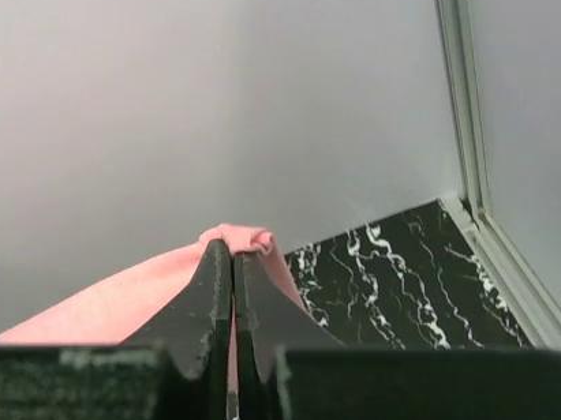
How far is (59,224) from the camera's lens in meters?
0.79

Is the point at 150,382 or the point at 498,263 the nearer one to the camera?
the point at 150,382

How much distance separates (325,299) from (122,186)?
35.3 centimetres

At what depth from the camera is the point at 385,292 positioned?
0.81 meters

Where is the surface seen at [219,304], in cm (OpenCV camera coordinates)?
(-1.1, 1.7, 9.7)

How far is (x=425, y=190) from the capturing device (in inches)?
35.08

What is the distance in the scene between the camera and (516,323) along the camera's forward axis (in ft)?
2.37

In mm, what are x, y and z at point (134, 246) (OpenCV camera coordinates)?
(-236, 58, 852)

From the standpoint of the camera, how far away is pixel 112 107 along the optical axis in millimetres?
676

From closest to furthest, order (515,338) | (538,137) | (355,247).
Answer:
1. (538,137)
2. (515,338)
3. (355,247)

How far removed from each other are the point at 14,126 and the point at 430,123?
0.58 metres

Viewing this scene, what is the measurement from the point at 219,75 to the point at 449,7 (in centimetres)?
29.5

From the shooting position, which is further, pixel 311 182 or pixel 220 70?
pixel 311 182

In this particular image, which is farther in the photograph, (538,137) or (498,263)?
(498,263)

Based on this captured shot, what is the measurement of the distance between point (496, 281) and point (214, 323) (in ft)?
2.48

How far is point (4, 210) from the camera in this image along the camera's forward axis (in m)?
0.75

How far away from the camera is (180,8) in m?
0.61

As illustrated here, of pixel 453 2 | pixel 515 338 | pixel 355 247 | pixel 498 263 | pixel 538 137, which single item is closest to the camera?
pixel 538 137

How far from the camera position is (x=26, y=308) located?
0.91m

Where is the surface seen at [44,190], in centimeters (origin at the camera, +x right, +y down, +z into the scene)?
(-33.9, -2.8, 74.3)

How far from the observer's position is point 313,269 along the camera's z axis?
0.89 m

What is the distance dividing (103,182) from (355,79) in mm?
383

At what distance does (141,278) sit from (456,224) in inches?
28.96
